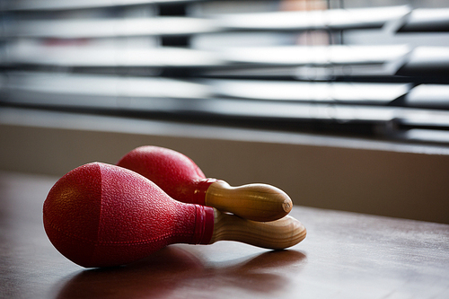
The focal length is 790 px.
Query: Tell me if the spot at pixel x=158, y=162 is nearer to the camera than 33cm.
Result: No
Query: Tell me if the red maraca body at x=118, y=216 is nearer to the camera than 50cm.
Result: No
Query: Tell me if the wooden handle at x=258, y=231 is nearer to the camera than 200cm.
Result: Yes
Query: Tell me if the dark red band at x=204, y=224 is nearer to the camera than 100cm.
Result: Yes
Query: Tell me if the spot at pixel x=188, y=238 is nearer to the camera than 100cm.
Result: Yes
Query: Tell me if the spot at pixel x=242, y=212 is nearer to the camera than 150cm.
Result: Yes
